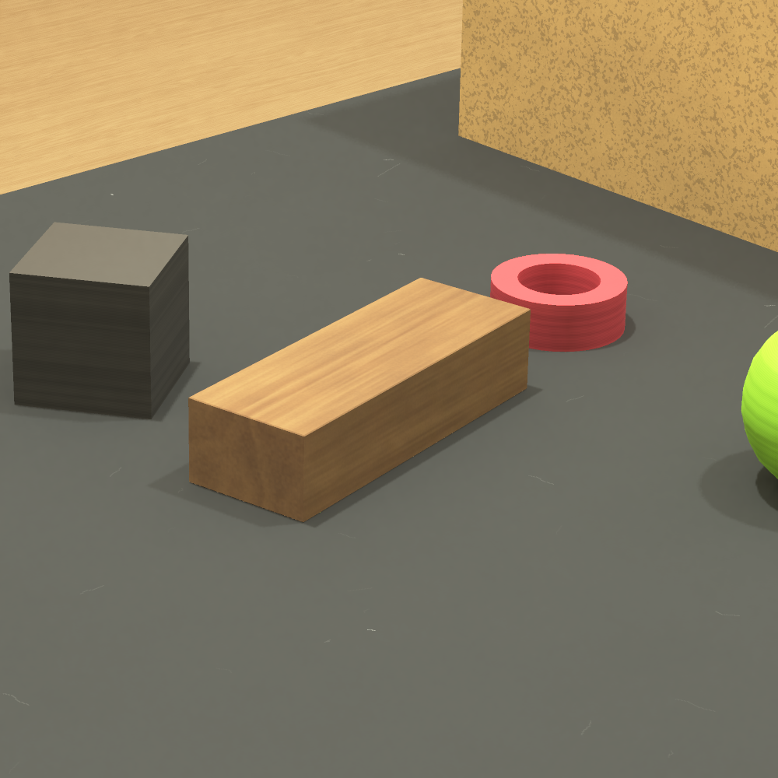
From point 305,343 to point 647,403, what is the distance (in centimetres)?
13.0

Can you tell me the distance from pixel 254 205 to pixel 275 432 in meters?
0.289

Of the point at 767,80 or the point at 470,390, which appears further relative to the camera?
the point at 767,80

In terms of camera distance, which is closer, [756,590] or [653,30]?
[756,590]

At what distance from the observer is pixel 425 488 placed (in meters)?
0.934

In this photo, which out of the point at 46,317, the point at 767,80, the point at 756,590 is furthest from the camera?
the point at 767,80

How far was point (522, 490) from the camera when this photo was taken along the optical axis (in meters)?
0.934

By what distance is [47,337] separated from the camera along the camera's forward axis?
3.196ft

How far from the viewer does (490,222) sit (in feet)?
3.815

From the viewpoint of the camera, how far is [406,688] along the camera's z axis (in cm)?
81.4

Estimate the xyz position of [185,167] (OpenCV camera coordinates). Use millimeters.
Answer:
(-90, -98, 1217)

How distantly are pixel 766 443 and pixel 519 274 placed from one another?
176 millimetres

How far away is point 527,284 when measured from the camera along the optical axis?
3.510ft

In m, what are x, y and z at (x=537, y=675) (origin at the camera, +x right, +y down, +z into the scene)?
(0.044, 0.086, 0.822)

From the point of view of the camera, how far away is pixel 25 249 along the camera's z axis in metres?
1.125

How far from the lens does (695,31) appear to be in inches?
44.85

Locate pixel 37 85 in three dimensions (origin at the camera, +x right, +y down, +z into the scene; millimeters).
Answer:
(-504, -436, 3959)

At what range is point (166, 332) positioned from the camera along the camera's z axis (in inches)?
38.89

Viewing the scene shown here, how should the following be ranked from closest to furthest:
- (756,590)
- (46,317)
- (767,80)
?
(756,590) → (46,317) → (767,80)

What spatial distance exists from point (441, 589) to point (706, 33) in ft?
1.172

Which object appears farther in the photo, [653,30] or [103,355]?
[653,30]

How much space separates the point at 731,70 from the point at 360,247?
0.169 meters

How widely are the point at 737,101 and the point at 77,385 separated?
31.9 centimetres
